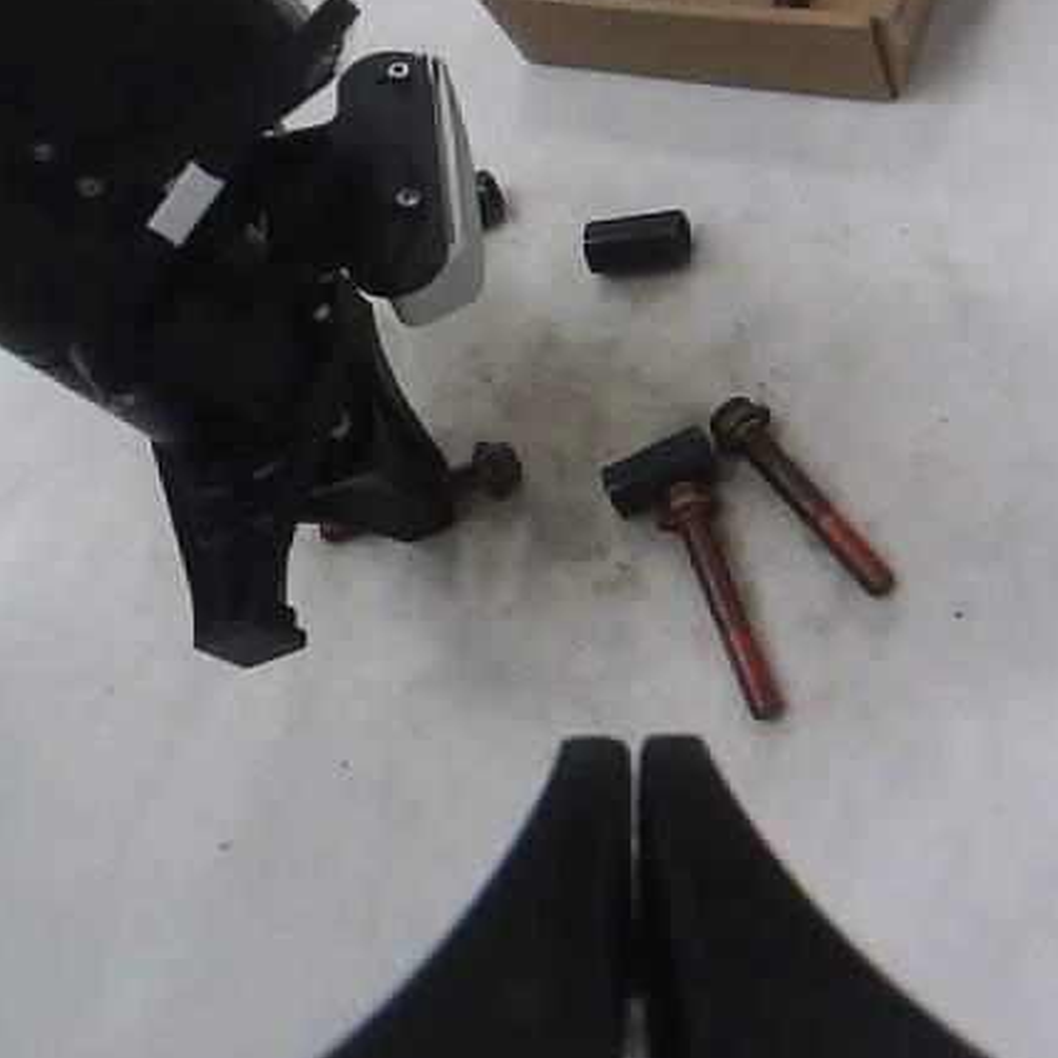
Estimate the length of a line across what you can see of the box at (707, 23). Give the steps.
Real size ~ 15.5 cm
Edges: (497, 23), (925, 23)
Size in the image = 925 - 497 = 428 px
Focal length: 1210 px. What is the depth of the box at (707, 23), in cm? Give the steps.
Distance = focal length * real size / size in the image = 1210 * 15.5 / 428 = 43.8 cm
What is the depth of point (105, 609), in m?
0.445
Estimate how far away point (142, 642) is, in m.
0.434
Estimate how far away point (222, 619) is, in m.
0.298
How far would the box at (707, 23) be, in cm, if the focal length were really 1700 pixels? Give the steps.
Distance = focal length * real size / size in the image = 1700 * 15.5 / 428 = 61.6 cm
